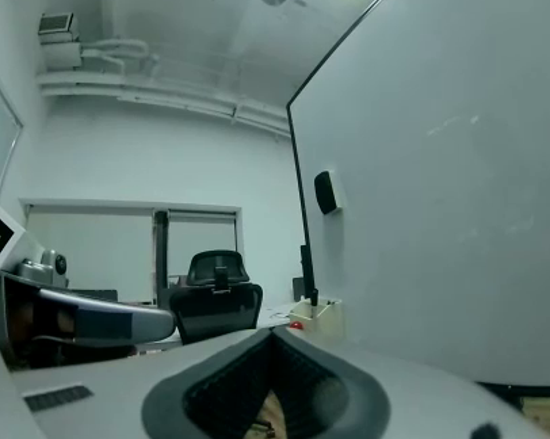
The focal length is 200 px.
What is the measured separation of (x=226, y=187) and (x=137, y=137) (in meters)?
1.098

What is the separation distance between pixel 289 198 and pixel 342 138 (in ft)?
6.606

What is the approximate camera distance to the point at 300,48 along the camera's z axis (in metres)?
2.120

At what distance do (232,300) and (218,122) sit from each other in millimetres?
2091

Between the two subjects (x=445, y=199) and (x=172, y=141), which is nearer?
(x=445, y=199)

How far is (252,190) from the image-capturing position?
7.596 feet

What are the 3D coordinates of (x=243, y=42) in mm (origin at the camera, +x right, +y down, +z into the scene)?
(-357, -2043, 1946)

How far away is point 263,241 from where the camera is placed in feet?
7.276

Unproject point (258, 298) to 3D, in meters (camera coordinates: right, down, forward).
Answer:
(-0.099, 0.467, 1.151)

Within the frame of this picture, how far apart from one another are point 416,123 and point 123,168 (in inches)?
87.91

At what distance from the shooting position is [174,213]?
6.494 feet

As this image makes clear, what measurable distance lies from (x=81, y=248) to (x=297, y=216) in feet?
7.666

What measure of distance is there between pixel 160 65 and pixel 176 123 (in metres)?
0.645

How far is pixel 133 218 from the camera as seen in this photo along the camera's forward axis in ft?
5.804

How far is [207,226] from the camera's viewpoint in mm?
2127

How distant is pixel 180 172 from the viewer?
1970 mm

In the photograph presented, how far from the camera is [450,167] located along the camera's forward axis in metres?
0.281

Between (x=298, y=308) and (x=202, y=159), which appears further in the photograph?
(x=202, y=159)

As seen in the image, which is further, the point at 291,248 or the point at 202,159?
the point at 291,248

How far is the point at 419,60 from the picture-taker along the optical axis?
12.15 inches

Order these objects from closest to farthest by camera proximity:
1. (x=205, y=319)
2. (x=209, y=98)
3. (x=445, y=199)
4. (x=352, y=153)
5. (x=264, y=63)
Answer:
(x=445, y=199), (x=352, y=153), (x=205, y=319), (x=209, y=98), (x=264, y=63)

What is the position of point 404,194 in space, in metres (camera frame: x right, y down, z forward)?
(0.251, -0.051, 0.361)

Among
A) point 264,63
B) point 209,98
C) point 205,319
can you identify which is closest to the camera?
point 205,319
